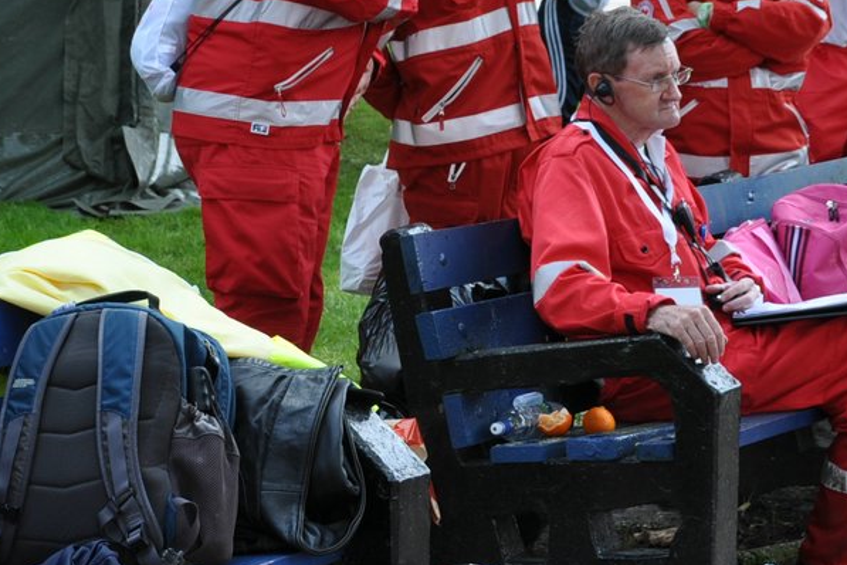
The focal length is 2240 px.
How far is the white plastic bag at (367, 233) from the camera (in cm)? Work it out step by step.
Edges: (385, 164), (351, 292)
True size: about 38.5 cm
Apparent size = sqrt((385 - 351)^2 + (292 - 164)^2) = 132 px
Depth = focal length * true size / apparent size = 2240 * 38.5 / 132 = 653.3 cm
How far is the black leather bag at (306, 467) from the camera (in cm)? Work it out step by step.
Edges: (297, 368), (299, 552)
True size: about 34.0 cm
Apparent size = sqrt((299 - 297)^2 + (552 - 368)^2) = 184 px
Depth = focal length * true size / apparent size = 2240 * 34.0 / 184 = 413.9 cm
